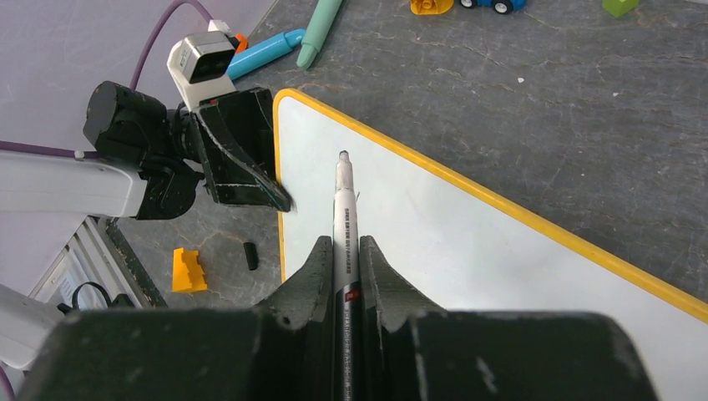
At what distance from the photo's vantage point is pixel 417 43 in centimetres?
50.8

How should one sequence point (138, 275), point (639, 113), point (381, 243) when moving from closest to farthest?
point (381, 243) → point (639, 113) → point (138, 275)

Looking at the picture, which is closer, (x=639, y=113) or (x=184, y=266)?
(x=639, y=113)

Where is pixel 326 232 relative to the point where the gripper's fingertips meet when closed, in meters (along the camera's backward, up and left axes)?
(-0.178, -0.011, 0.023)

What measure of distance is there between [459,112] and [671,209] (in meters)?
0.236

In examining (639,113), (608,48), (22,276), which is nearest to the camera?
(639,113)

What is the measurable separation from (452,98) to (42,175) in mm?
440

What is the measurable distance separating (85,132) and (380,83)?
36.0 cm

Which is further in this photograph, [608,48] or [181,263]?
[181,263]

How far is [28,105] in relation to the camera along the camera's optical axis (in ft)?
1.816

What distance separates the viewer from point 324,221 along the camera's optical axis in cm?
32.1

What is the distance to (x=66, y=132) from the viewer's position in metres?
0.608

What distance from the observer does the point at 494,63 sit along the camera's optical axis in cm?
45.1

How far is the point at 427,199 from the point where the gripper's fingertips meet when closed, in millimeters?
100

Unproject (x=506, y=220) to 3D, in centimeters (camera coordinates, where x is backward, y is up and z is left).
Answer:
(-20.0, -1.1, -8.6)

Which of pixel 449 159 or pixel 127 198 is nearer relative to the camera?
pixel 127 198

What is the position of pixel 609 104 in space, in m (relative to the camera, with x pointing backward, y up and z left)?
(-0.385, 0.105, -0.278)

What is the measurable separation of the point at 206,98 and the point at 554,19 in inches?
16.38

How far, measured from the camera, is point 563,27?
428 millimetres

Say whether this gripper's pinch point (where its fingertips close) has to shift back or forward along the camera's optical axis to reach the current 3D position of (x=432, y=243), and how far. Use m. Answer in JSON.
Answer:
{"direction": "forward", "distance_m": 0.098}

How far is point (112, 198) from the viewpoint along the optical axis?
34.8 centimetres

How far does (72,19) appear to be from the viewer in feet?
1.748

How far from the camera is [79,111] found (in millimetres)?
603

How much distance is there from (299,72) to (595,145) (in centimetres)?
42.9

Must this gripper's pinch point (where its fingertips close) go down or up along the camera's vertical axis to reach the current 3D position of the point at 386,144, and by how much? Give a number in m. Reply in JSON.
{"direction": "up", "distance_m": 0.055}

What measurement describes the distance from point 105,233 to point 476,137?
2.270 feet

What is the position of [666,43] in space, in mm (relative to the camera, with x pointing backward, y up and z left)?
(-379, 168, -333)
